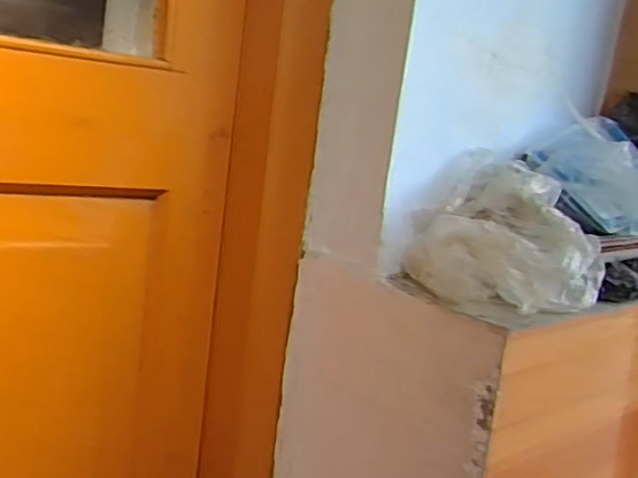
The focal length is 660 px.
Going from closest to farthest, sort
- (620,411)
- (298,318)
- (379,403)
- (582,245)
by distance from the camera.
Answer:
(582,245) < (379,403) < (298,318) < (620,411)

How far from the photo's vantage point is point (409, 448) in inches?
21.51

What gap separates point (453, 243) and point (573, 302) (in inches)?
4.19

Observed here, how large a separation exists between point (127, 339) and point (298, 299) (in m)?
0.17

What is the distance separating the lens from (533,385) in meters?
0.89

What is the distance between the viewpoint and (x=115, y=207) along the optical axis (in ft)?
1.95

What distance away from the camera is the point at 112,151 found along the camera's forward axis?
22.69 inches

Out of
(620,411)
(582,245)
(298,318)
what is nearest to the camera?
(582,245)

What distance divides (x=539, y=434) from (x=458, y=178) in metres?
0.46

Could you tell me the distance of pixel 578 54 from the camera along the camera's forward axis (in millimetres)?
668

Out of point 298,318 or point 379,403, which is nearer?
point 379,403

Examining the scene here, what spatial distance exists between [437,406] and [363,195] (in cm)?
18.3

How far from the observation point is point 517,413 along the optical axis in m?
0.92

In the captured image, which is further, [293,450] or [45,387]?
[293,450]

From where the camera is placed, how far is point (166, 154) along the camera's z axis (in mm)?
595

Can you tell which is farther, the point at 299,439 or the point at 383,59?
the point at 299,439

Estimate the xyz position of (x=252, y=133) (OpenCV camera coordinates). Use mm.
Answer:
(-60, -94, 587)

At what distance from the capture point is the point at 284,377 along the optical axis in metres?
0.65

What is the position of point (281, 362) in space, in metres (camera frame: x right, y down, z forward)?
(-0.037, 0.121, 0.644)

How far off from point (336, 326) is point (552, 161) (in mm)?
256

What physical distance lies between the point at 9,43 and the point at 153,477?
1.398 feet

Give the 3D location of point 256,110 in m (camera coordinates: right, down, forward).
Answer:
(-0.055, -0.114, 0.583)

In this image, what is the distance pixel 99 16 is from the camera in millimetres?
757
